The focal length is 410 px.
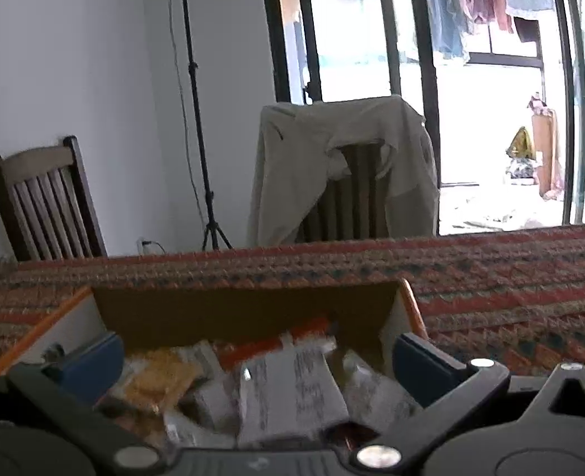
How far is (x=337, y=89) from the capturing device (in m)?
1.978

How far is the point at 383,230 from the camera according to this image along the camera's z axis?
1217mm

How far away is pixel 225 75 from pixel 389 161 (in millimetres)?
1048

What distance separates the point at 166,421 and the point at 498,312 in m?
0.363

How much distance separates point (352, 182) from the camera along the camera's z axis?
1.192 metres

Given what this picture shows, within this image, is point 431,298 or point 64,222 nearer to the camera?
point 431,298

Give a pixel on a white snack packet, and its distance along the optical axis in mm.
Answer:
(291, 391), 233 mm

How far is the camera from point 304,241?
1259mm

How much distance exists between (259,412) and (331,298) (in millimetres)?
169

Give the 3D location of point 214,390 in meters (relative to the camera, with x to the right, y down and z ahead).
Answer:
(-0.059, 0.119, 0.302)

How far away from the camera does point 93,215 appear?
116.8cm

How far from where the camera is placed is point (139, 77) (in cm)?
168.3

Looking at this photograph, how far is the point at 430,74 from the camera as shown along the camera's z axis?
1876 millimetres

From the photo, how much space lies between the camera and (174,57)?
176.6 centimetres

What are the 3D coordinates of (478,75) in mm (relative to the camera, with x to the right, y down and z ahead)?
(1677, -1430, 3222)

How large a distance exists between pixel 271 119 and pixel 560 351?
1012 mm

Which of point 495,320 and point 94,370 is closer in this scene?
point 94,370

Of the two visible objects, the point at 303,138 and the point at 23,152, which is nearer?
the point at 23,152
